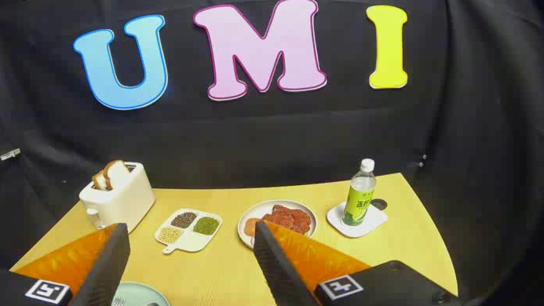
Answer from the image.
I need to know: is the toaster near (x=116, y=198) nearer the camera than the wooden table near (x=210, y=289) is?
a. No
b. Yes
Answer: a
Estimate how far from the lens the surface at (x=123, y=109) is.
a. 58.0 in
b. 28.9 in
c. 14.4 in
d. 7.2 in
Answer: b
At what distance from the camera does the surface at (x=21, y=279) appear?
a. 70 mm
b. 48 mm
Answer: b
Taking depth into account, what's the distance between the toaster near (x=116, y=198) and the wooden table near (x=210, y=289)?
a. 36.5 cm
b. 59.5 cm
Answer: a
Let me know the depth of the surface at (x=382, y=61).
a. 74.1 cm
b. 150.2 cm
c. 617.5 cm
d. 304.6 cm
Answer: a
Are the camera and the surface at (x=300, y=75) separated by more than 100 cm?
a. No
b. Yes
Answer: a
